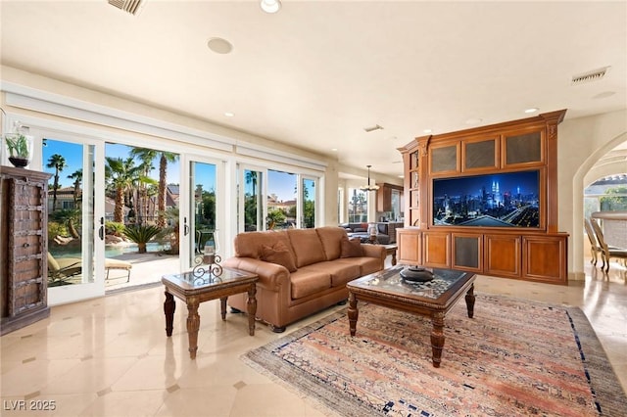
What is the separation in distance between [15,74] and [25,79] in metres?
0.08

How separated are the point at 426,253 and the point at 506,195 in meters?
1.73

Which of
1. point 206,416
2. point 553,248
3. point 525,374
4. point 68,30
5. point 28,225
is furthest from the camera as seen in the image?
point 553,248

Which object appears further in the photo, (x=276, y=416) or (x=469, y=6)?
(x=469, y=6)

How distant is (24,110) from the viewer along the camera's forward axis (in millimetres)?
2945

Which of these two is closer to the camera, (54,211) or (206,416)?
(206,416)

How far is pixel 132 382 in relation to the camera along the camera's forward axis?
181cm

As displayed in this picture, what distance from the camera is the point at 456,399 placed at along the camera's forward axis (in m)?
1.63

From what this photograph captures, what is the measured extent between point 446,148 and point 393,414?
492 centimetres

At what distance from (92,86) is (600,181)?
11.3m

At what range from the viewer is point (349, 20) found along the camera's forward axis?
6.91 ft

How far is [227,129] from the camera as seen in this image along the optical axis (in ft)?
15.7

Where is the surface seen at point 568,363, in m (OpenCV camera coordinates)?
(1.92, 1.17, 2.00)

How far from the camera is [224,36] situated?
2320 mm

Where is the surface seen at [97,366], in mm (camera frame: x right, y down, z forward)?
(-1622, 1188, 1993)

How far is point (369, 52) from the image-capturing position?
2.53 m

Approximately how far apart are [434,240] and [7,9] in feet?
20.1

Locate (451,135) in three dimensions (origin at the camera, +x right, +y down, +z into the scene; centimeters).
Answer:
(265, -141, 512)

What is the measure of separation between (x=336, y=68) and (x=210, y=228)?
3.39 m

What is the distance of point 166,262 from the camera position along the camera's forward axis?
5895mm

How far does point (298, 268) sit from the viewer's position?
3.33 meters

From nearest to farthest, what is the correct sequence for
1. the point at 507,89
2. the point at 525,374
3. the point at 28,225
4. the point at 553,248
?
the point at 525,374, the point at 28,225, the point at 507,89, the point at 553,248

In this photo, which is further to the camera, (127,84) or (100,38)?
(127,84)
